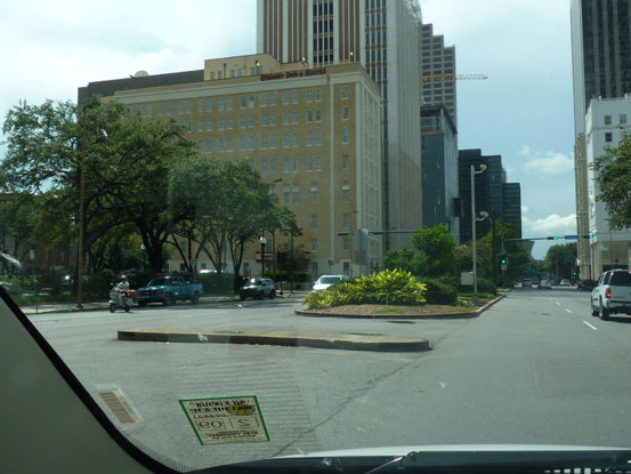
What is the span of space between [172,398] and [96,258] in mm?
945

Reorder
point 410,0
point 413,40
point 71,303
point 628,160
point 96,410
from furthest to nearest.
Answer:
point 628,160, point 413,40, point 410,0, point 71,303, point 96,410

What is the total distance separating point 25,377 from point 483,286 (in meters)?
37.9

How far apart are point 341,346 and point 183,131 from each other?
12.6 ft

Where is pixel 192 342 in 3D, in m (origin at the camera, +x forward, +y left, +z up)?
(3.93, 0.74, -0.63)

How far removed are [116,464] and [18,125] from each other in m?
1.31

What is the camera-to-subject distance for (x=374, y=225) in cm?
1120

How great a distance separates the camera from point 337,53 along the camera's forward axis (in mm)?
9473

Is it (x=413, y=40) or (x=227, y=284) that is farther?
(x=413, y=40)

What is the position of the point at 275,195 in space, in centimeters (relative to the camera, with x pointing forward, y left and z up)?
(816, 50, 51)

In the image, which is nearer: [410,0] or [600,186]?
[410,0]

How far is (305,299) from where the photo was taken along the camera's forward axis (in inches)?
462

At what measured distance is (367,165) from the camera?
1124 centimetres

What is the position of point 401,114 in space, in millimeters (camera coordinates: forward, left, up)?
(13539, -1739, 2496)

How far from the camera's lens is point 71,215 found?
3.17 metres

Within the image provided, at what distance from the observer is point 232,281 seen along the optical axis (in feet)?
29.5

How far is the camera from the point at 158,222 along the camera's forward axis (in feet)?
14.3

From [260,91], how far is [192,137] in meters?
2.59

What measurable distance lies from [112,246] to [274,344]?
4.49ft

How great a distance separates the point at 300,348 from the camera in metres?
5.87

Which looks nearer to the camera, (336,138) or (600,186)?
(336,138)

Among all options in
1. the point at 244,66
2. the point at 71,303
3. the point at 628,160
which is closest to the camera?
the point at 71,303

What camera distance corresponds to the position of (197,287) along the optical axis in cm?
656
